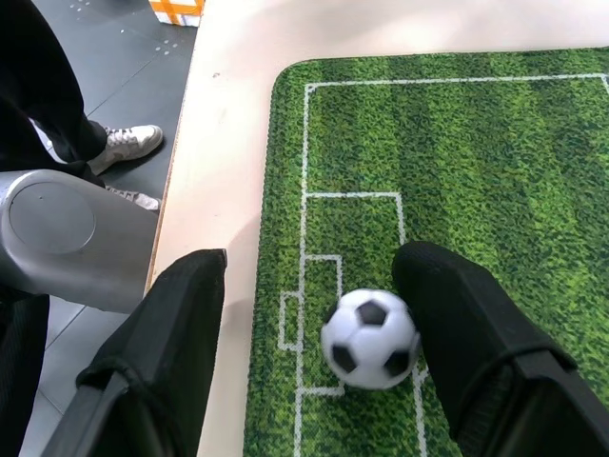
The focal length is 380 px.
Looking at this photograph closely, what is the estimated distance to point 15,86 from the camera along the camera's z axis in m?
0.73

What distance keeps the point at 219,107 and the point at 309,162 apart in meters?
0.05

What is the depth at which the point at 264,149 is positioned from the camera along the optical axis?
13.4cm

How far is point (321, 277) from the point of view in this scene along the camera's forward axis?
0.358ft

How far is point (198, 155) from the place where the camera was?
137 millimetres

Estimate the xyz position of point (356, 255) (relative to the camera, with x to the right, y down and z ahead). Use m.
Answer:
(0.017, 0.008, 0.112)

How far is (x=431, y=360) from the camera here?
8.3cm

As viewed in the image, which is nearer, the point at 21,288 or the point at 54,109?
the point at 21,288

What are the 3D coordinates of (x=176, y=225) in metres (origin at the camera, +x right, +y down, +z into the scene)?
(-0.041, -0.001, 0.124)

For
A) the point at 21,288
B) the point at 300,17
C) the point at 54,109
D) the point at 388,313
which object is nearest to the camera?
the point at 388,313

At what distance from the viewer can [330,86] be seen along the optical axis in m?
0.14

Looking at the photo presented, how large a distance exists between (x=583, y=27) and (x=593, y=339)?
0.13 m

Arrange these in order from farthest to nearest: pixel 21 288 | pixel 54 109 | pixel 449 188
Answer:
pixel 54 109 > pixel 21 288 > pixel 449 188

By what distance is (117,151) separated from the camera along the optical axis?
0.97 m

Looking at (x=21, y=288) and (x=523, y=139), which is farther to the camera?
(x=21, y=288)

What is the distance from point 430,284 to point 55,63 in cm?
92.0

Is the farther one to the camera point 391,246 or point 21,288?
point 21,288

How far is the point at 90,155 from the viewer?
91.7 cm

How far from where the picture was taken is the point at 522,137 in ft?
0.41

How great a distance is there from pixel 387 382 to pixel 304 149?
80 mm

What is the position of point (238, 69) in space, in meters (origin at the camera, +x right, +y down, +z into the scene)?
(-0.026, -0.066, 0.157)

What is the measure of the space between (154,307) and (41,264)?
26.5 centimetres

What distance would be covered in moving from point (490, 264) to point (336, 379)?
2.17 inches
